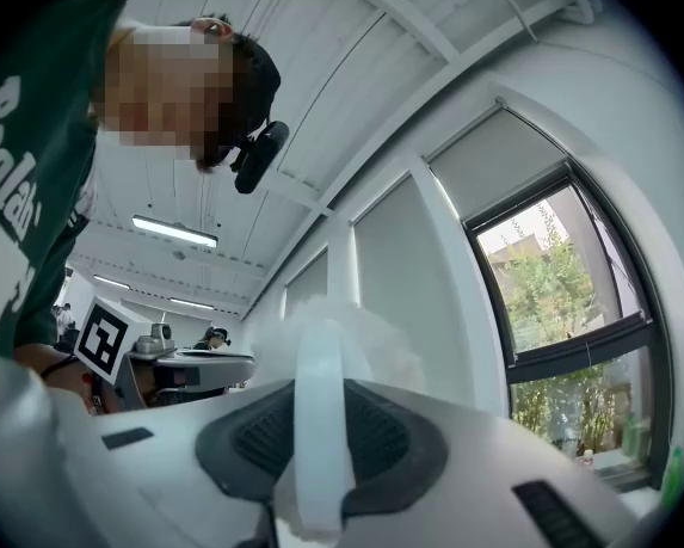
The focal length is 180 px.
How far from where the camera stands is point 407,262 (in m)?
1.147

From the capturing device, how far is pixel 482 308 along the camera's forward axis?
568 millimetres

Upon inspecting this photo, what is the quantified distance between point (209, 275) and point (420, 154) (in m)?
3.925

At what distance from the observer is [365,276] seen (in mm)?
1444

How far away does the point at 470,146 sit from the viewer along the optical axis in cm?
93.6

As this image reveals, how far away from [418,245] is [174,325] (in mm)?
6431

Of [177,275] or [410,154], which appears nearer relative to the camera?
[410,154]

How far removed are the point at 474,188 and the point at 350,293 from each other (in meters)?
1.089

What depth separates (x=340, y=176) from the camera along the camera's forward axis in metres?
1.485

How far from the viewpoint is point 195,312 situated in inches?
177.27

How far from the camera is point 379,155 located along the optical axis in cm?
142.2

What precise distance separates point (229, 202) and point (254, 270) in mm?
1429

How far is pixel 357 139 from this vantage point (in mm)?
1378

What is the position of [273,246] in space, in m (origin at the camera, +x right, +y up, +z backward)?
(-1.006, 0.419, -2.573)

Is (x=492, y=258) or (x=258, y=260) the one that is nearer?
(x=492, y=258)

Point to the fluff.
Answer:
(356, 334)

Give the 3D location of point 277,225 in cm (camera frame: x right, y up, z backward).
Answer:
(-81.8, 63.8, -220.8)

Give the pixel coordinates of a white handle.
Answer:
(318, 431)

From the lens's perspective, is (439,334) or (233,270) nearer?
(439,334)
